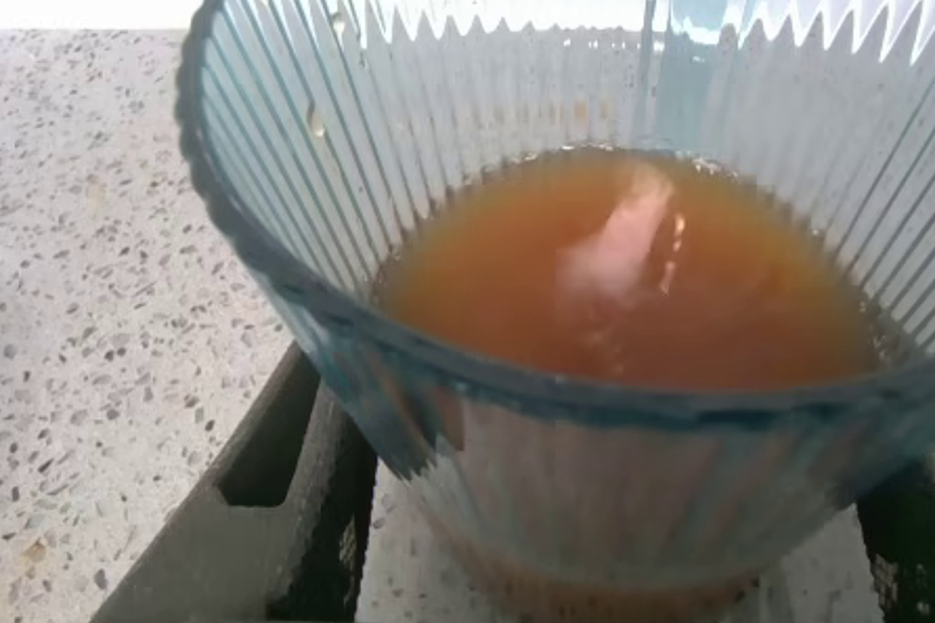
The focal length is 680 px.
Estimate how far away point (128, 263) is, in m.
0.191
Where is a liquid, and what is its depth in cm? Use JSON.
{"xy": [613, 267], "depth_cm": 12.2}
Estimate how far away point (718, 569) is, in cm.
8.5
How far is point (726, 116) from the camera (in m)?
0.129
